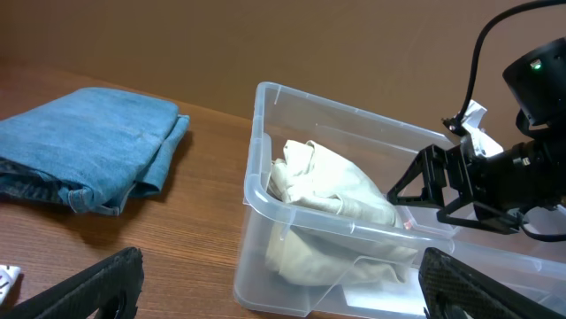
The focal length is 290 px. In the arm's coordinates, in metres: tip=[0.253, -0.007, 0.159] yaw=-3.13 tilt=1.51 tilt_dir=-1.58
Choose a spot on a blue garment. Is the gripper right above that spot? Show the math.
Blue garment: at (87, 146)
Going straight down, the gripper lands: below the image
Gap right in the image ≈ -0.184 m
Gap up in the image ≈ 0.207 m
Image right, in the arm's axes = (cos(yaw), sin(yaw)) = (cos(-3.13), sin(-3.13)) = (-1.000, -0.012)
Image up, in the arm's axes = (-sin(yaw), cos(yaw)) = (0.012, -1.000)
Move = gap right × image right + gap up × image up = -0.184 × (-1.000, -0.012) + 0.207 × (0.012, -1.000) = (0.186, -0.205) m
Target = tip + move = (0.253, -0.007) + (0.186, -0.205) = (0.439, -0.212) m
Length of the move = √(0.186² + (-0.205)²) = 0.277 m
Lined up (within 0.02 m)? 0.277 ≥ 0.02, so no
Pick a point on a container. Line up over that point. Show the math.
Container: at (380, 142)
Going straight down, the gripper lands: below the image
Gap right in the image ≈ 0.182 m
Gap up in the image ≈ 0.340 m
Image right, in the arm's axes = (cos(yaw), sin(yaw)) = (cos(-3.13), sin(-3.13)) = (-1.000, -0.012)
Image up, in the arm's axes = (-sin(yaw), cos(yaw)) = (0.012, -1.000)
Move = gap right × image right + gap up × image up = 0.182 × (-1.000, -0.012) + 0.340 × (0.012, -1.000) = (-0.178, -0.342) m
Target = tip + move = (0.253, -0.007) + (-0.178, -0.342) = (0.075, -0.349) m
Length of the move = √((-0.178)² + (-0.342)²) = 0.386 m
Lined up before moving (within 0.02 m)? 0.386 ≥ 0.02, so no
